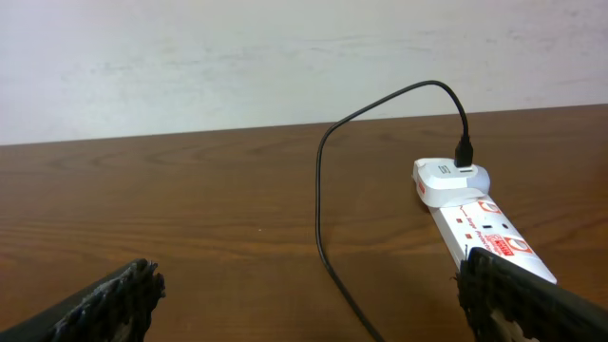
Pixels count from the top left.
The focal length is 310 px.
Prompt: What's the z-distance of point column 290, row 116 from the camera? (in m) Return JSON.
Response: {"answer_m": 0.616}

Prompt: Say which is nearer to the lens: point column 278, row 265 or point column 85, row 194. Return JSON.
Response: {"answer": "point column 278, row 265"}

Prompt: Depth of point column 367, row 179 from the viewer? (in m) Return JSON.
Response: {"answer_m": 0.422}

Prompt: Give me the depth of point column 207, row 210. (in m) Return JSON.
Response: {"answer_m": 0.400}

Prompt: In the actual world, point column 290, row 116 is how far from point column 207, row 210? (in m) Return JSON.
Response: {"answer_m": 0.286}

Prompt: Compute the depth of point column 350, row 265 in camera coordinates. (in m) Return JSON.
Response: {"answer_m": 0.301}

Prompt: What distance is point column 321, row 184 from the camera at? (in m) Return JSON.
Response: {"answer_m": 0.424}

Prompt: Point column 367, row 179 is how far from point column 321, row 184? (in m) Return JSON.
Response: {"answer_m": 0.063}

